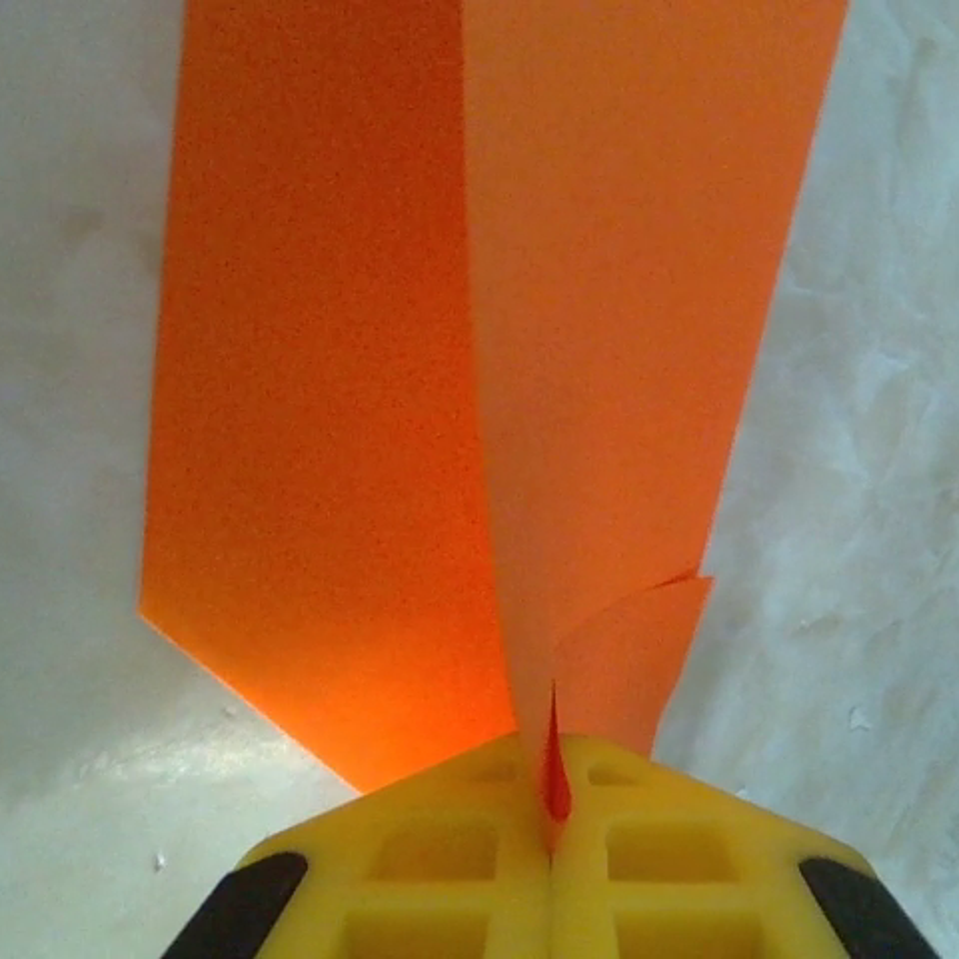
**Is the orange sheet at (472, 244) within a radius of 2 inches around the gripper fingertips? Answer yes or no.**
no

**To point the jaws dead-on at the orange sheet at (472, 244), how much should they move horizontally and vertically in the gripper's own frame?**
left 0.4 inches / up 2.2 inches

